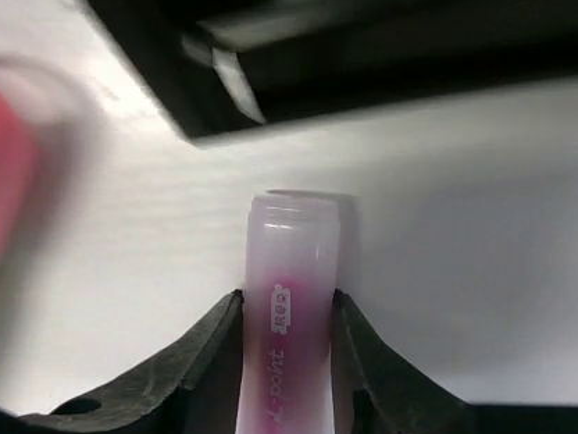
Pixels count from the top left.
the spot at pixel [367, 276] depth estimate (cm):
14.5
the spot at pixel [61, 207] depth estimate (cm):
15.5
the spot at pixel [54, 20] depth estimate (cm):
14.3
the spot at pixel [350, 212] depth estimate (cm):
14.1
the spot at pixel [32, 4] depth estimate (cm):
14.3
